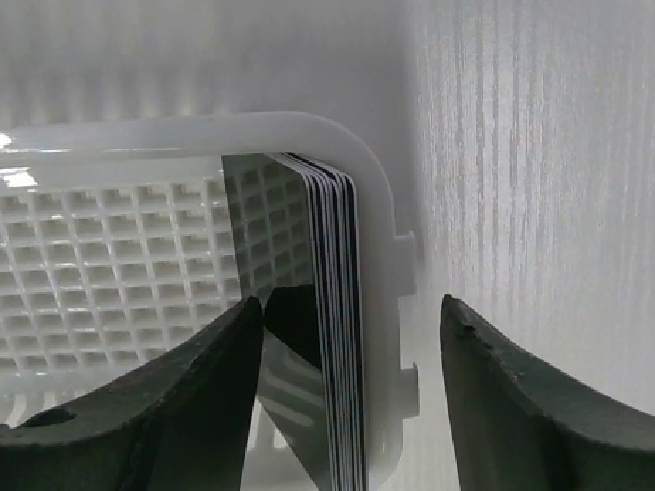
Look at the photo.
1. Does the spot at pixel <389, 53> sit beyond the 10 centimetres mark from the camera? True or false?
true
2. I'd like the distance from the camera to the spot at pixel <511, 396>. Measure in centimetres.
8.3 centimetres
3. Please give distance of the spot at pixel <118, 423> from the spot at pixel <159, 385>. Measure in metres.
0.017 metres
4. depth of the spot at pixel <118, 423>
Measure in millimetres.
72 millimetres
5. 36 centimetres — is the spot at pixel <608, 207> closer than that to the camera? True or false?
true
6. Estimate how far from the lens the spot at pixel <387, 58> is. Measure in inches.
5.7 inches
